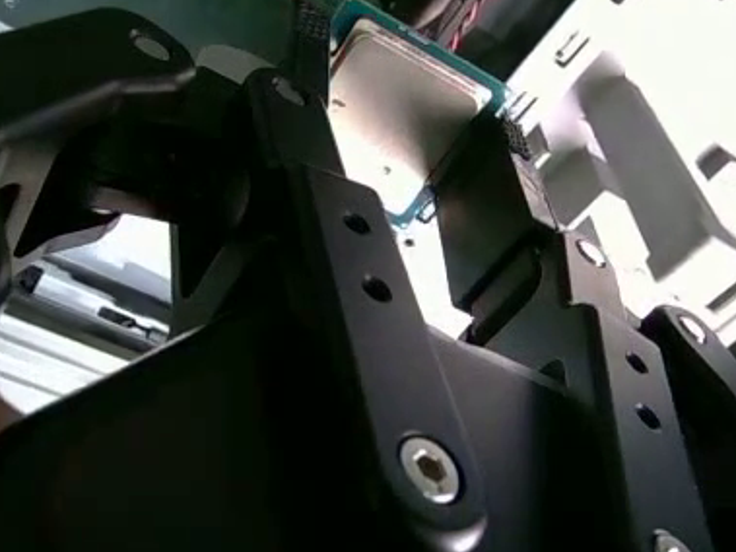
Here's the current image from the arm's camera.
Prompt: I'm trying to tell which is farther from the camera, the spot at [39, 43] or the spot at [321, 107].
Response: The spot at [321, 107]

Prompt: Camera-wise, the spot at [702, 35] or the spot at [253, 144], which is closer?
Response: The spot at [253, 144]

Prompt: What distance separates the spot at [100, 55] from the camera? Give it in cm.
Response: ~9.8 cm

